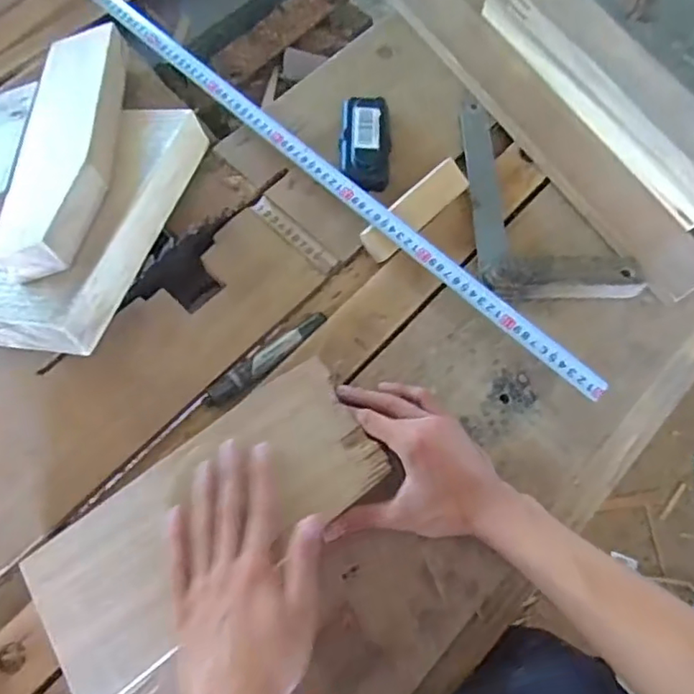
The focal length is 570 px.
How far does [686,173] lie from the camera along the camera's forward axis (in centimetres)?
54.5

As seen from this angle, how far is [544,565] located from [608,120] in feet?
1.455

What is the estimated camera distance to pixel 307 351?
1.736 feet

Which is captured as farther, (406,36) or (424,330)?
(406,36)

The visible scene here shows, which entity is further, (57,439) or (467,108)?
(467,108)

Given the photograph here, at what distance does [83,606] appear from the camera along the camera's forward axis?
16.24 inches

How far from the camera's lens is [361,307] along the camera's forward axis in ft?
1.804

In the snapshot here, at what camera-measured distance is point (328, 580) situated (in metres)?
0.464

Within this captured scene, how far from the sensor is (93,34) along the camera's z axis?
0.625 metres

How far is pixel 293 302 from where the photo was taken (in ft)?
1.833

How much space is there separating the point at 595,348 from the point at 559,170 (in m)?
0.193

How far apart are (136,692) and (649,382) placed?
50.0 cm

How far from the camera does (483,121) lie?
62.2 cm

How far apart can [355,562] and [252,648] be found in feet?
0.425

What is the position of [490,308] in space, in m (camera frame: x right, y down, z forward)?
(0.130, -0.035, 0.522)

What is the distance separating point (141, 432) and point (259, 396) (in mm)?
117

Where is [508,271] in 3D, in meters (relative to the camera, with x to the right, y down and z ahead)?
(0.148, -0.070, 0.527)

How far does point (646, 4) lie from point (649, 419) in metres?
1.876

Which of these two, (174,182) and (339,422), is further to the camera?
(174,182)

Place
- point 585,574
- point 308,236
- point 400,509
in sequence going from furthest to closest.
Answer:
point 308,236, point 400,509, point 585,574

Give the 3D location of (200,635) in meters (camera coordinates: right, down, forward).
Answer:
(-0.098, 0.193, 0.385)

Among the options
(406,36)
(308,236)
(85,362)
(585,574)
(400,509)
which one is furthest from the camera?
(406,36)

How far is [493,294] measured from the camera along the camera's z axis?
20.57 inches
